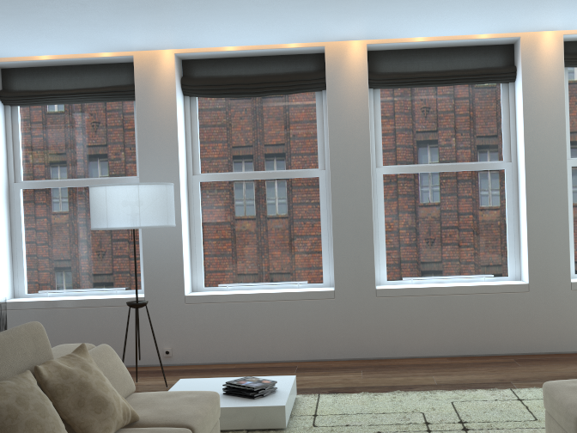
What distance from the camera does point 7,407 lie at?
9.99ft

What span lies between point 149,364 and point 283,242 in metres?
1.76

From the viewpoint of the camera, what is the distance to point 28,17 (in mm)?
5907

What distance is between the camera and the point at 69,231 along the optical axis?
25.7 feet

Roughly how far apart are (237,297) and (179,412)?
323 cm

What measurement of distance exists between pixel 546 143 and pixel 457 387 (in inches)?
101

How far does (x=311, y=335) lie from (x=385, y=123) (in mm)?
2223

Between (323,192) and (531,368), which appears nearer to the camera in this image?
(531,368)

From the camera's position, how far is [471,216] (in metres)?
7.47

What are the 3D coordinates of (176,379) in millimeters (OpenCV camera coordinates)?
(-991, 1444, 6790)

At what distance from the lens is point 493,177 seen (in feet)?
24.4

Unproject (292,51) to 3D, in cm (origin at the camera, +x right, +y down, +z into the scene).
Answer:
(4, -160, 745)

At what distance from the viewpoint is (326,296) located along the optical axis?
23.9 feet

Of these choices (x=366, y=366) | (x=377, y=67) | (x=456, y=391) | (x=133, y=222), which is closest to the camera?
(x=456, y=391)

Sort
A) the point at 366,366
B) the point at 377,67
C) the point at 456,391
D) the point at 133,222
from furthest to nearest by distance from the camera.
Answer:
the point at 377,67, the point at 366,366, the point at 133,222, the point at 456,391

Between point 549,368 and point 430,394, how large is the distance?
4.57ft

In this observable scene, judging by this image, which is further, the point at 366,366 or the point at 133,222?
the point at 366,366

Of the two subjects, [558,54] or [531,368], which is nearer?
[531,368]

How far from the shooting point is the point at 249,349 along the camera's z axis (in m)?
7.35

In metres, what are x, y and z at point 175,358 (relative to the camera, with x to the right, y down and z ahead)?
(-1.09, 1.38, 7.41)

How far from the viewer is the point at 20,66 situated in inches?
306

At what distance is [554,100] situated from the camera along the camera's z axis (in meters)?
7.07

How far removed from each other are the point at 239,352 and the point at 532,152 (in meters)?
3.38
